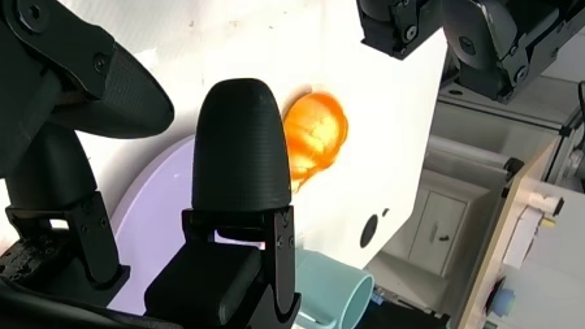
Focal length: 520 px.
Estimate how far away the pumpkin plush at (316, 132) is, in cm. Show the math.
Real span ≈ 7.8 cm
Edge pixels: (311, 91), (322, 171)
Span in pixels = sqrt((322 - 311)^2 + (171 - 91)^2) = 81 px
Distance = focal length * real span / span in pixels = 520 * 7.8 / 81 = 50.1 cm
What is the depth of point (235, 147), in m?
0.12
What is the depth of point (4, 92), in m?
0.08
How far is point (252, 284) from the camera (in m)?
0.12
